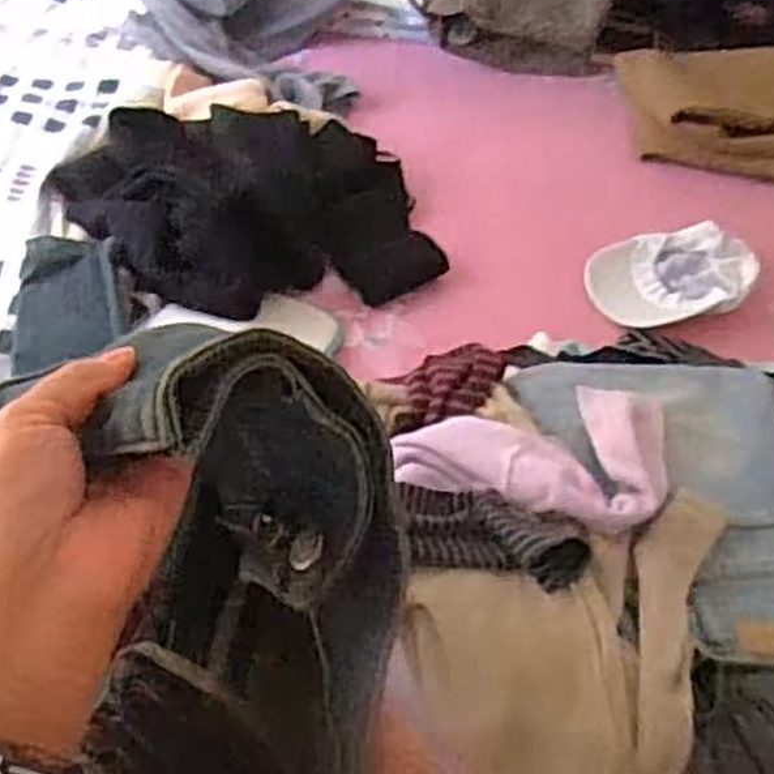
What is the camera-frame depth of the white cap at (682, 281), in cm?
131.6
